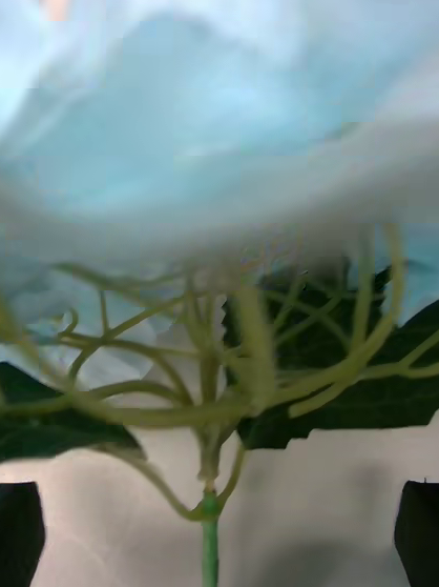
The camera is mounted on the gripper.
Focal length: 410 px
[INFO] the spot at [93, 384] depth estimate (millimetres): 136
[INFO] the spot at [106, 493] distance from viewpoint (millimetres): 139
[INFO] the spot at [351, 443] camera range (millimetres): 143
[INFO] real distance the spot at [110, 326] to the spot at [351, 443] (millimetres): 91
